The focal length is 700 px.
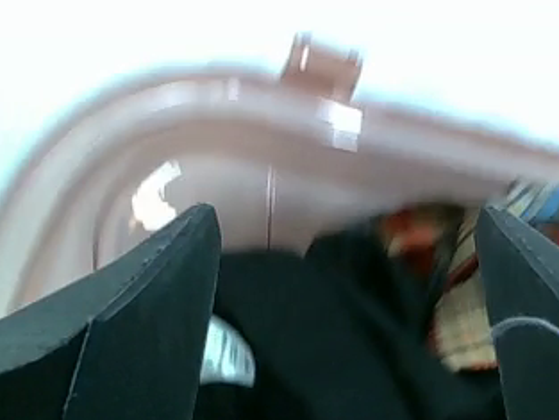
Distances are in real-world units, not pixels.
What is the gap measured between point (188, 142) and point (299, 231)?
82 mm

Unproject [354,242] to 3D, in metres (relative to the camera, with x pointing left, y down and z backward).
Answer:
(-0.037, 0.015, -0.341)

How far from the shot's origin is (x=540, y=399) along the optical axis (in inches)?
4.05

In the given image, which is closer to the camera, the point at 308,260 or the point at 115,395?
the point at 115,395

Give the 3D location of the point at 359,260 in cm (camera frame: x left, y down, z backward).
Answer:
(-3.9, 2.3, -33.6)

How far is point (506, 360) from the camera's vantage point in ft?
0.413

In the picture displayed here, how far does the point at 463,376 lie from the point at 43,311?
0.820ft

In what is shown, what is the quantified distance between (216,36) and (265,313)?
0.205m

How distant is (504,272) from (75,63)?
1.128ft

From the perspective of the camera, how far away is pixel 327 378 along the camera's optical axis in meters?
0.290

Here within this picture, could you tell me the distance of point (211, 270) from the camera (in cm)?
14.5

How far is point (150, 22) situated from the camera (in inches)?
16.74

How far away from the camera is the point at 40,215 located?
0.308 m

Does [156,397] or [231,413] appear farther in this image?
[231,413]

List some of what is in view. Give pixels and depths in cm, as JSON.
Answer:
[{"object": "container", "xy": [233, 106], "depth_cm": 34.5}]

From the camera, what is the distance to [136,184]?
14.03 inches

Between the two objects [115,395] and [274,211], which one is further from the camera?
[274,211]

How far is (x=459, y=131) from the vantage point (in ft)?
1.160
